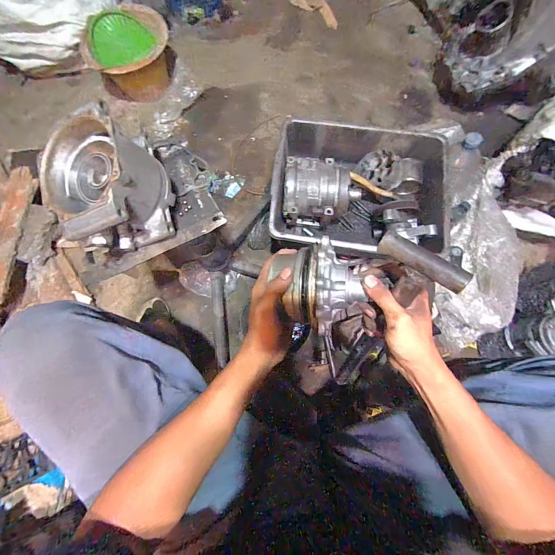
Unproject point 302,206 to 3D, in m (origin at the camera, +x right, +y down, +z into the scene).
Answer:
(0.056, -0.156, 0.584)

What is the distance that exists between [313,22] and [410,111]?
541mm

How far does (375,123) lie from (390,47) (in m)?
0.318

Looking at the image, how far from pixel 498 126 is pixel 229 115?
93.2 centimetres

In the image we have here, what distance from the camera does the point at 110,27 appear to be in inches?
31.03

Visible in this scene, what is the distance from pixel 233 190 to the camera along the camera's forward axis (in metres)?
0.858

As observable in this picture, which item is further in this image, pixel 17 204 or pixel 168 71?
pixel 168 71

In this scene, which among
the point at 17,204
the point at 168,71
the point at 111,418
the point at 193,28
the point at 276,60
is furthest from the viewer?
the point at 276,60

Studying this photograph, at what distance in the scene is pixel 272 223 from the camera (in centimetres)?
56.1

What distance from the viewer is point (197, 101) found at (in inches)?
36.26

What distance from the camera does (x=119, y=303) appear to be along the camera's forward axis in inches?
31.29

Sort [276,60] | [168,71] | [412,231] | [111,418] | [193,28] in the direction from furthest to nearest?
[276,60]
[193,28]
[168,71]
[412,231]
[111,418]

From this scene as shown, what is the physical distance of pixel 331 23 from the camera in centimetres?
103.2

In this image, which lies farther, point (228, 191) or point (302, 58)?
point (302, 58)

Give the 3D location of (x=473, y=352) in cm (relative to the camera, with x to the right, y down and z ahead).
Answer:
(56.7, 21.6, 77.0)

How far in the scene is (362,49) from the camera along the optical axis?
3.439ft

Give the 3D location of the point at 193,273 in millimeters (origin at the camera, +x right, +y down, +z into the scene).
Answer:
(-250, -11, 790)

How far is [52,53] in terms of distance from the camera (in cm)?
85.2

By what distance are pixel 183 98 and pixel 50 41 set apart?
412mm

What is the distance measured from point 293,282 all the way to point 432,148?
0.544 meters

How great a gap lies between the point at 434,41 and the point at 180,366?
4.299 feet

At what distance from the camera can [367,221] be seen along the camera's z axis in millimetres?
674

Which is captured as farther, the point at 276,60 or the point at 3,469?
the point at 276,60
